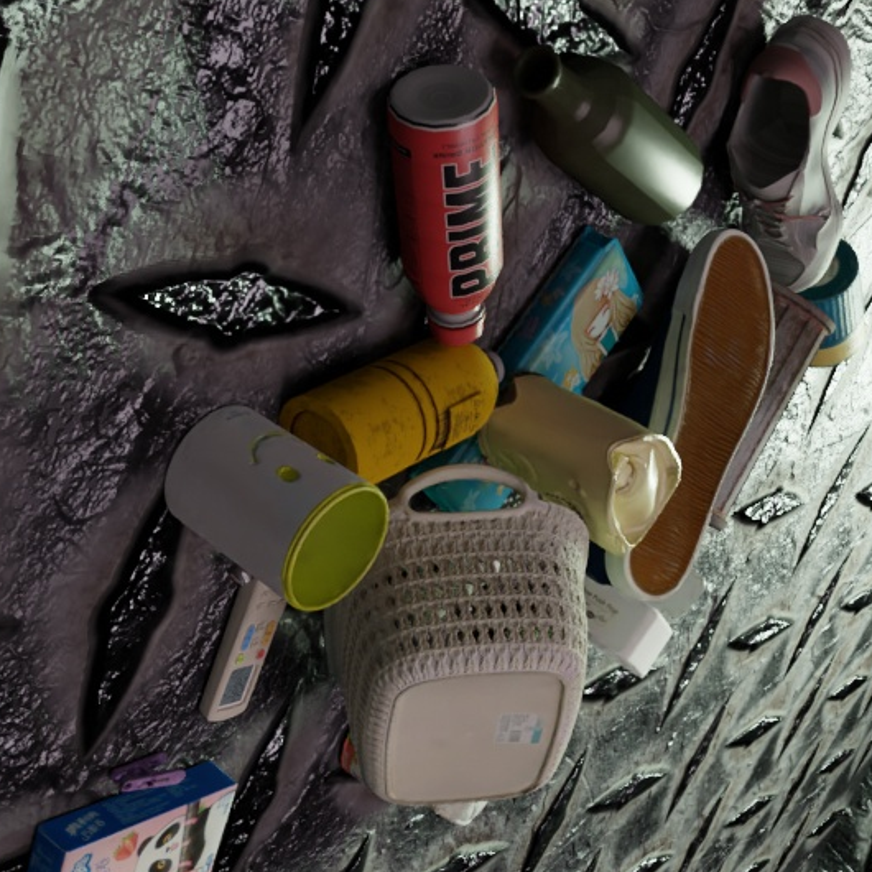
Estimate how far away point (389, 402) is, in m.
0.931
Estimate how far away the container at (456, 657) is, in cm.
104.6
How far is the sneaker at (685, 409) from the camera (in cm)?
117.9
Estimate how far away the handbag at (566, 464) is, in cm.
104.6
